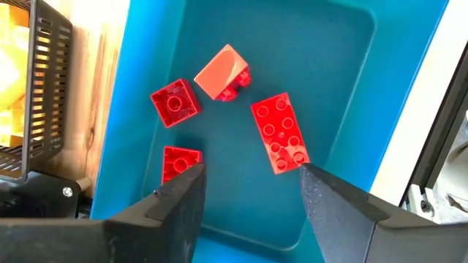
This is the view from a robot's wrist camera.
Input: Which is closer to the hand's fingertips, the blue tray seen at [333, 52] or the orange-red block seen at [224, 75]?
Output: The orange-red block.
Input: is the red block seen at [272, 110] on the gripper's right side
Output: Yep.
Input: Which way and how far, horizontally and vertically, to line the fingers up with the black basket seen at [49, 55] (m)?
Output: Left by 0.167 metres / up by 0.050 metres.
